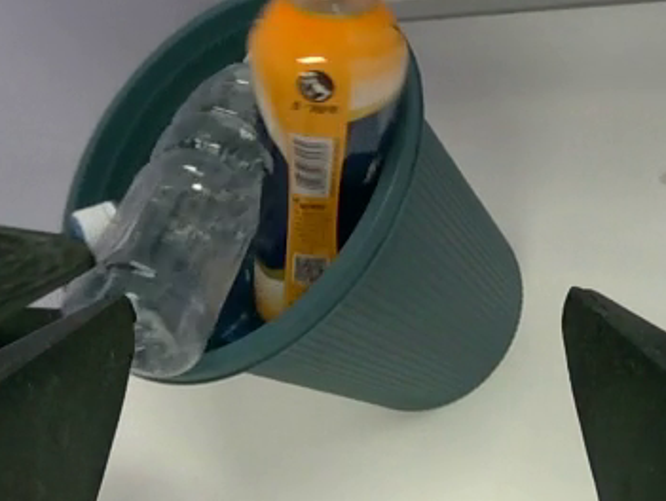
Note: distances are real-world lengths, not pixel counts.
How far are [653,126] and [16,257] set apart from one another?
0.444 metres

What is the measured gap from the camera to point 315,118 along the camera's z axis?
297 mm

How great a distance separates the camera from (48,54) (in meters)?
0.732

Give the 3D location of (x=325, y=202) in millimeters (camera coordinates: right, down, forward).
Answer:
(-3, -22, 333)

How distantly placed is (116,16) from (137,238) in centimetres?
53.0

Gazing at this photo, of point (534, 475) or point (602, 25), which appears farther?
point (602, 25)

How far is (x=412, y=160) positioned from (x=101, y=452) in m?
0.228

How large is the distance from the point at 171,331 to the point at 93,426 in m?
0.200

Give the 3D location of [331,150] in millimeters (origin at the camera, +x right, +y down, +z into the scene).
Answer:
(-1, -42, 312)

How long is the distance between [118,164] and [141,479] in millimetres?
328

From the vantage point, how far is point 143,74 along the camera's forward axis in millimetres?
464

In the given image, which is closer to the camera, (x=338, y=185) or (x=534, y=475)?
(x=338, y=185)

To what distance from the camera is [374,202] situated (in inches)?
13.17

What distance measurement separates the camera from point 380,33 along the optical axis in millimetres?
290

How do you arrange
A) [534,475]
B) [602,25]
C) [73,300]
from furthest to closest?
1. [602,25]
2. [534,475]
3. [73,300]

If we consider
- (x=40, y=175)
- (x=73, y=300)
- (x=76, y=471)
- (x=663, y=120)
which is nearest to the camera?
(x=76, y=471)

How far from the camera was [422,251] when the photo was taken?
0.385 m

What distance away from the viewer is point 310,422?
603 millimetres

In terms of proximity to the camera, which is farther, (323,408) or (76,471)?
(323,408)

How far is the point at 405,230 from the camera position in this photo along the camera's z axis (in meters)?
0.364

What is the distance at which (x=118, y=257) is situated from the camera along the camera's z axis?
12.95 inches

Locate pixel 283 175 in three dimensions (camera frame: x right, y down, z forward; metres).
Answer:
(-0.021, -0.033, 0.329)

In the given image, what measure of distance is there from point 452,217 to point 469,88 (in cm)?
26.9
